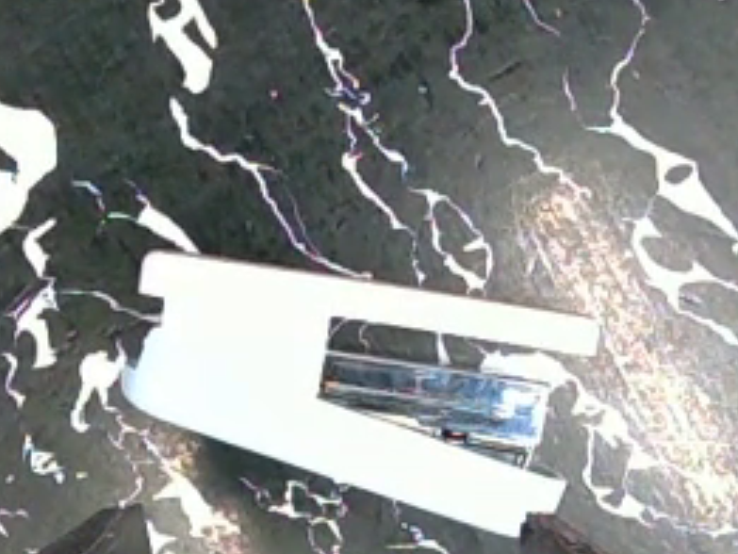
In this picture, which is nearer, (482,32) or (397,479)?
(397,479)

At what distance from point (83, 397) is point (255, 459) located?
45mm

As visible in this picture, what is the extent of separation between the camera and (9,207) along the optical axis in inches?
10.62

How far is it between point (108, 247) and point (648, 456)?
144mm

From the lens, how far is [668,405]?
0.28 meters

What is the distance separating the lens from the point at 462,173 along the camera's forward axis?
10.82 inches

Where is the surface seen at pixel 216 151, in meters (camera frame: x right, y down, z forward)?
(-0.037, -0.030, 0.272)

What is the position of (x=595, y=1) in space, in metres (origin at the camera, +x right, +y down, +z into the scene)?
(0.055, -0.066, 0.276)

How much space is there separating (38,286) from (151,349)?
4.4 cm

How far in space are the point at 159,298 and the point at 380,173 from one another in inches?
2.44

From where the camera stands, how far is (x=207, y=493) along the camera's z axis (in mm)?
271

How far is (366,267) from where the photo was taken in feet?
0.90

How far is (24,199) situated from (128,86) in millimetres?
37

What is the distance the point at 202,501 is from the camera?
0.890 ft

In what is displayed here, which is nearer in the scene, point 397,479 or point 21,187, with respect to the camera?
point 397,479

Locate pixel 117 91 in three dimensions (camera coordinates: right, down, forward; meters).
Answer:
(-0.061, -0.044, 0.271)

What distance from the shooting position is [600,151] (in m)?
0.28

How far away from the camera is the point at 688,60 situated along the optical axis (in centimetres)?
27.7

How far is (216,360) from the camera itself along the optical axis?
244 millimetres

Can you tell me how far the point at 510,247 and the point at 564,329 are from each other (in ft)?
0.12
